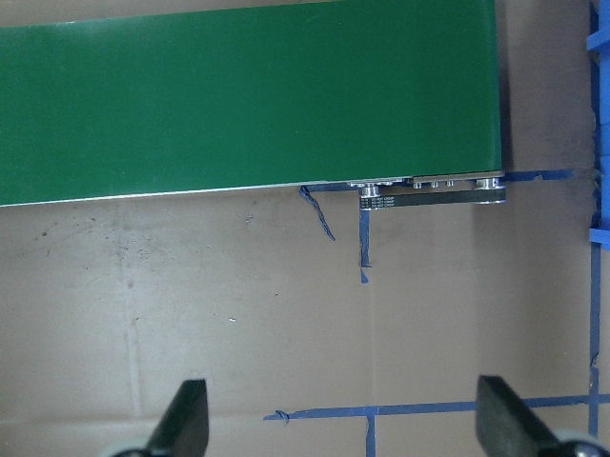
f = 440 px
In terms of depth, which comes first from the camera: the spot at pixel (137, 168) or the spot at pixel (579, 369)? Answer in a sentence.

In the depth comparison of the spot at pixel (137, 168) and the spot at pixel (579, 369), the closer one is the spot at pixel (137, 168).

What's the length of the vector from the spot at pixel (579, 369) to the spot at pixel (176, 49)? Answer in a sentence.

The straight-line distance between the spot at pixel (579, 369) and the spot at pixel (176, 49) is 50.5 centimetres.

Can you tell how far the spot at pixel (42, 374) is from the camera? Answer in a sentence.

The spot at pixel (42, 374) sits 46.7 centimetres from the camera.

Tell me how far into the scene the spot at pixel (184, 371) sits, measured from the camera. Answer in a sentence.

From the viewpoint of this photo, the spot at pixel (184, 371) is 46.7 centimetres away.

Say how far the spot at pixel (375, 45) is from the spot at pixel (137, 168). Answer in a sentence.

The distance of the spot at pixel (375, 45) from the spot at pixel (137, 168) is about 22.6 centimetres.

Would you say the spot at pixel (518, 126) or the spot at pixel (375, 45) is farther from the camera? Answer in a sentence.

As for the spot at pixel (518, 126) and the spot at pixel (375, 45), the farther away is the spot at pixel (518, 126).

